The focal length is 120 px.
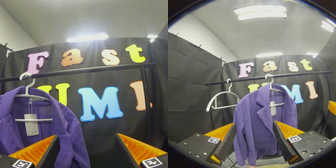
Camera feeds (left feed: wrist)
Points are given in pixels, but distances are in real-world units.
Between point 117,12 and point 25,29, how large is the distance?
2384 millimetres

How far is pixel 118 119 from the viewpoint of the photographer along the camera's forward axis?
81.9 centimetres

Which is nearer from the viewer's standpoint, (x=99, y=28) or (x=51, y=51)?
(x=51, y=51)

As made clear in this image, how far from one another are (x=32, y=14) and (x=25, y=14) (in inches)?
7.76

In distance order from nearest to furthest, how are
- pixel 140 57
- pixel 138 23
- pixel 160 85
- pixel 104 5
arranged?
1. pixel 160 85
2. pixel 140 57
3. pixel 104 5
4. pixel 138 23

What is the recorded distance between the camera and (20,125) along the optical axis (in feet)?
1.093

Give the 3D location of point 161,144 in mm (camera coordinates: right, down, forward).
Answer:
(641, 578, 667)

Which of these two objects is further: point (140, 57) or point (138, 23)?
point (138, 23)

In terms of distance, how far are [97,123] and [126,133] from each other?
243 millimetres

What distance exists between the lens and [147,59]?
41.64 inches

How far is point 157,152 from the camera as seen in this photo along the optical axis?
0.077 meters

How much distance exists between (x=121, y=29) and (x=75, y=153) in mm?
3031

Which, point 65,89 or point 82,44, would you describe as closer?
point 65,89

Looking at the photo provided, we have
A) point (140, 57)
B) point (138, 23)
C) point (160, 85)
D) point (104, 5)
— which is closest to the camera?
point (160, 85)

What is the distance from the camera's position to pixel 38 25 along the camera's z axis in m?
2.409

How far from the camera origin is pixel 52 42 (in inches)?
124.43

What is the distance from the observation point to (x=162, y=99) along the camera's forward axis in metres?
0.804

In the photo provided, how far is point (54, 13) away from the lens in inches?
79.87

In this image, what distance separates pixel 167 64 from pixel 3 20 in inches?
118.36

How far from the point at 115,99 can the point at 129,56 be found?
1.864ft

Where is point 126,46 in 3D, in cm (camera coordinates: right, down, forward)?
(48.8, -48.9, 119.6)

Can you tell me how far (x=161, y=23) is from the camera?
2.031m

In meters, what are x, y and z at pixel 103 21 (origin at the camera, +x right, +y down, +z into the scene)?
(0.454, -1.666, 2.320)
